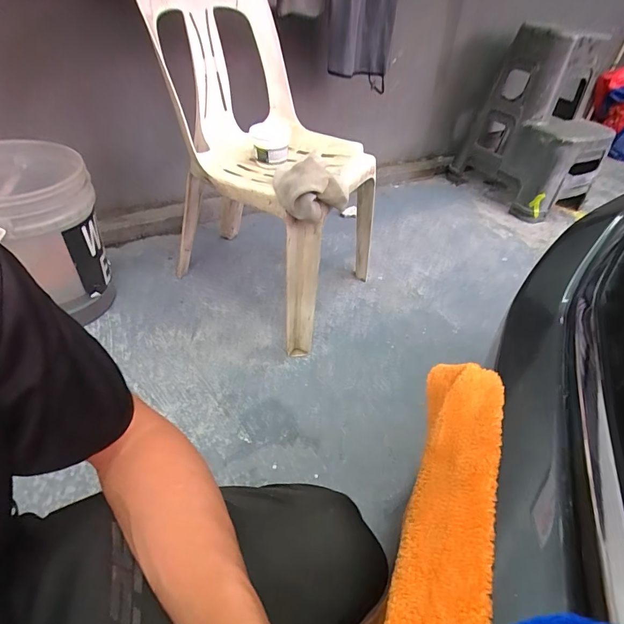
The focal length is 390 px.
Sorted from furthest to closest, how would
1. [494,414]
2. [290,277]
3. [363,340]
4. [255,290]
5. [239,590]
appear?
[255,290] > [363,340] > [290,277] > [494,414] > [239,590]

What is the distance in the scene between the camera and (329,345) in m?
1.03

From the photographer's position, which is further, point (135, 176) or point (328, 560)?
point (135, 176)

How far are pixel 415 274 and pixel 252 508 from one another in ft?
3.37

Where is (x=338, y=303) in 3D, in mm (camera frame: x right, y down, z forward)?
(78, -24, 1138)

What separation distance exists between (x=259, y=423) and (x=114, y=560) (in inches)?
19.85

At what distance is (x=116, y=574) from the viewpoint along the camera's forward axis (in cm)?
33.8

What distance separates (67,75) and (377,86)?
100.9 cm

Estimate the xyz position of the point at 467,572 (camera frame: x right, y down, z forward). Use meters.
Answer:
(0.097, 0.162, 0.241)

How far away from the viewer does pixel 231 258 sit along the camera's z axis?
126.9cm

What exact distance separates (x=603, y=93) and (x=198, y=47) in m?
2.05

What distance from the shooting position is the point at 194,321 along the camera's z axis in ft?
3.46

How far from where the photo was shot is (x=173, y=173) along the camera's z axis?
1.30 m

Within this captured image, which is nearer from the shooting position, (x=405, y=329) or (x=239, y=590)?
(x=239, y=590)

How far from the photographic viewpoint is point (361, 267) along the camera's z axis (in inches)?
46.92

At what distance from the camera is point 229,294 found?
1.15 metres

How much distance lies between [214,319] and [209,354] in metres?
0.13

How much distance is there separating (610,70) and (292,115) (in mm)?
1842

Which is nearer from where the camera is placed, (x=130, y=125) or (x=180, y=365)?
(x=180, y=365)

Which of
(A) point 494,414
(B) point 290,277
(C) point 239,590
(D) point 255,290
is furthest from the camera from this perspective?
(D) point 255,290

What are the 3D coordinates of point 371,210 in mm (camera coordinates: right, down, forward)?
(157, -268, 1027)

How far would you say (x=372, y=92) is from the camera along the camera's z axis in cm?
137.1

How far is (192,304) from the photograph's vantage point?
1.11 m
